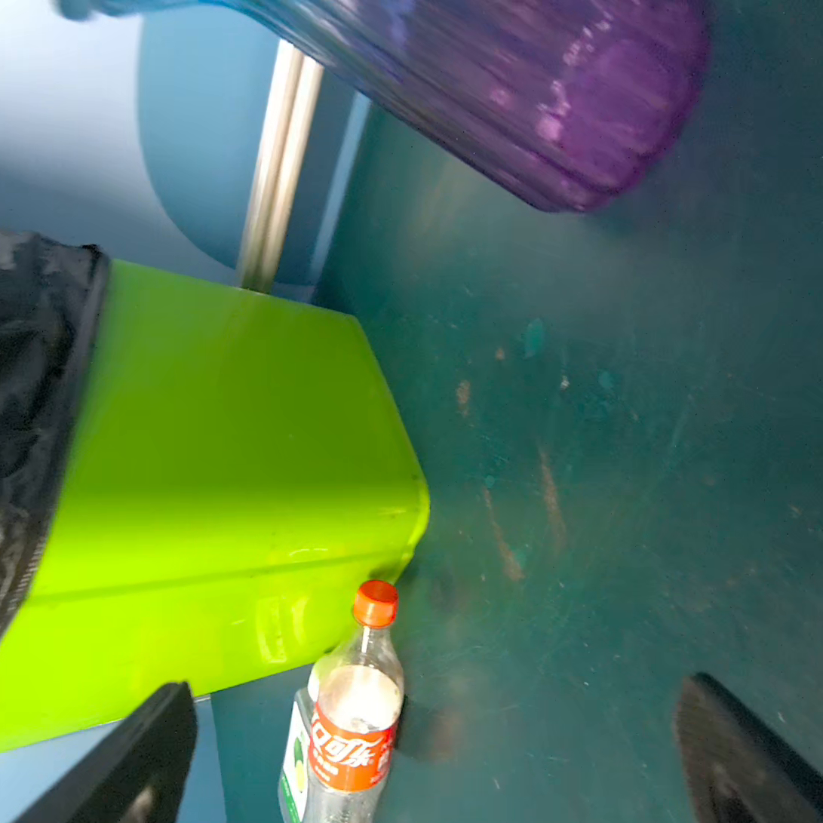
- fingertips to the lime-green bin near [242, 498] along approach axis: 180 mm.
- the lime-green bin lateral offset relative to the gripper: 99 mm left.
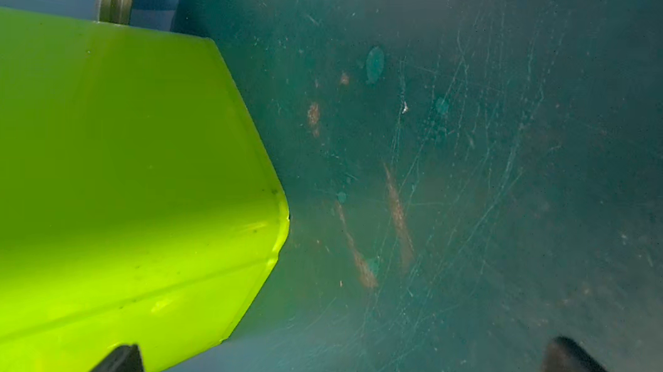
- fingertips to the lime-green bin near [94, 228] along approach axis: 135 mm.
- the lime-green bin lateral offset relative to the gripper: 135 mm left.
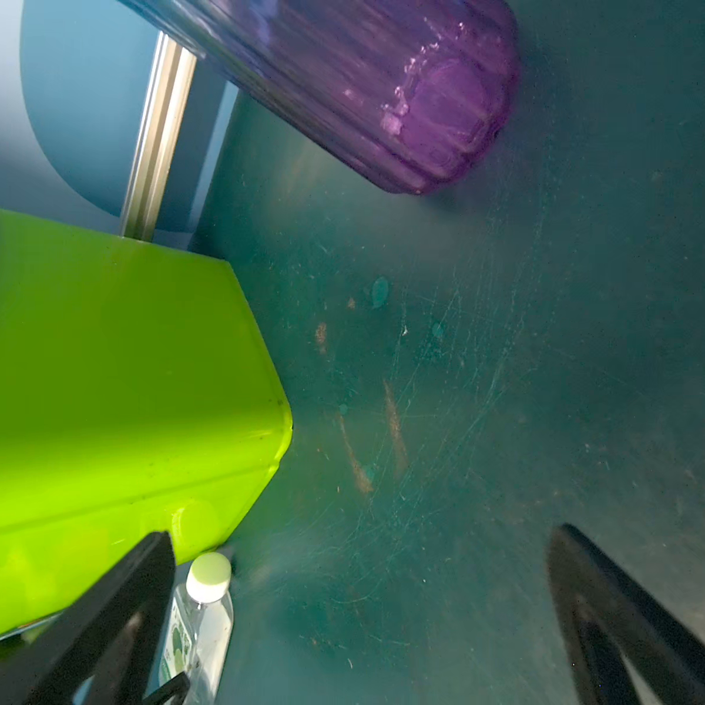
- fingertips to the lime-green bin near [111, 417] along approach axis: 138 mm.
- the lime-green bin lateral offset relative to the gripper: 147 mm left.
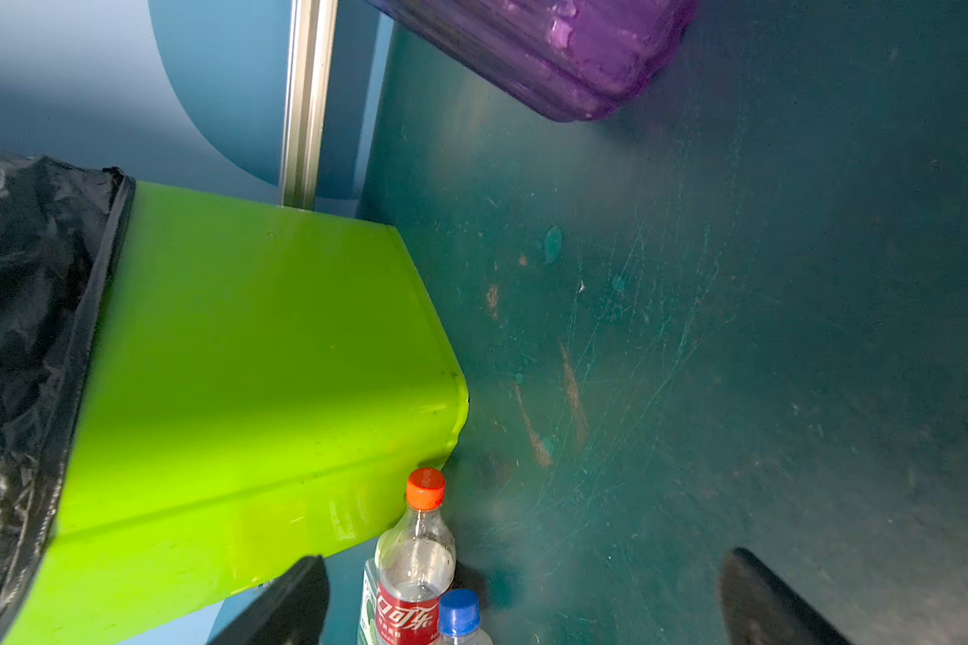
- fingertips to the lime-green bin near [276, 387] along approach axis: 152 mm.
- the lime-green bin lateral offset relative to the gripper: 140 mm left.
